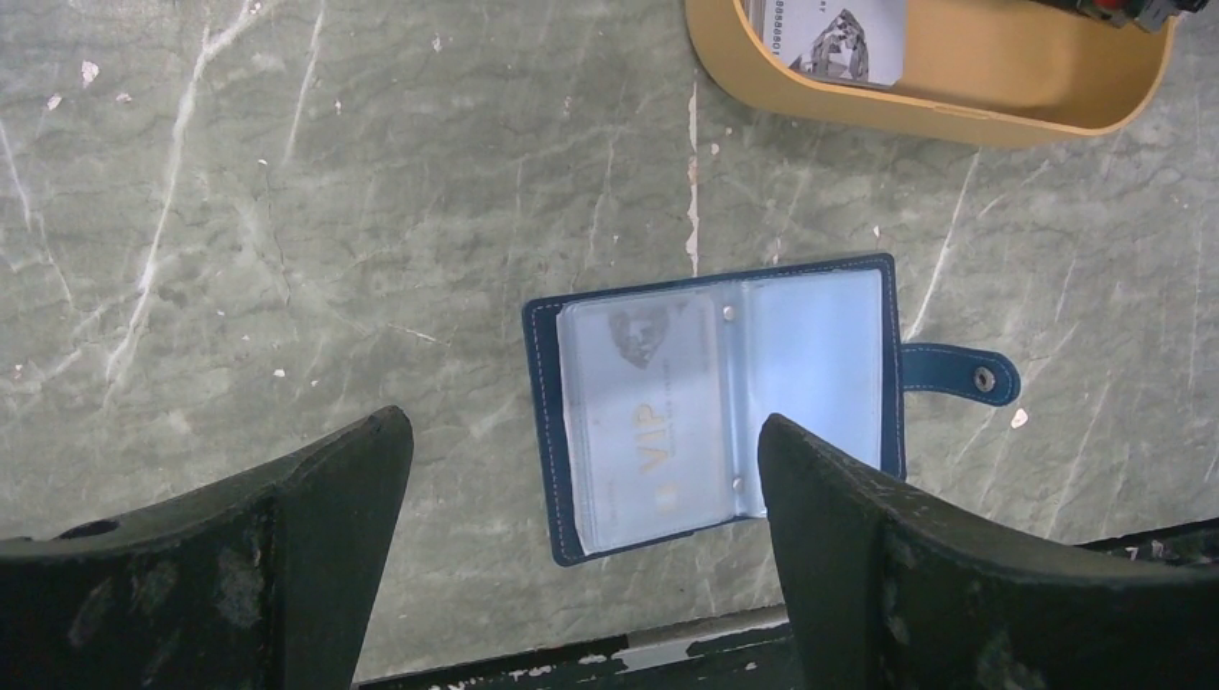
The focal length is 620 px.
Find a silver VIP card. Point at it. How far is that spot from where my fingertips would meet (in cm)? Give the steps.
Where the fingertips would meet: pixel (582, 422), depth ≈ 14.9 cm
Silver VIP card: pixel (641, 367), depth ≈ 22.9 cm
Ahead = object depth - fingertip depth = 22.9 - 14.9 = 8.0 cm
Right of the fingertips ≈ 1.9 cm
Down from the fingertips ≈ -1.1 cm
Straight-line distance = √(ahead² + right² + down²) = √(8.0² + 1.9² + (-1.1)²) = 8.3 cm
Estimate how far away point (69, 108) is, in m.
0.180
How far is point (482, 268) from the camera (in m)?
0.219
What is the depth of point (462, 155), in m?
0.212
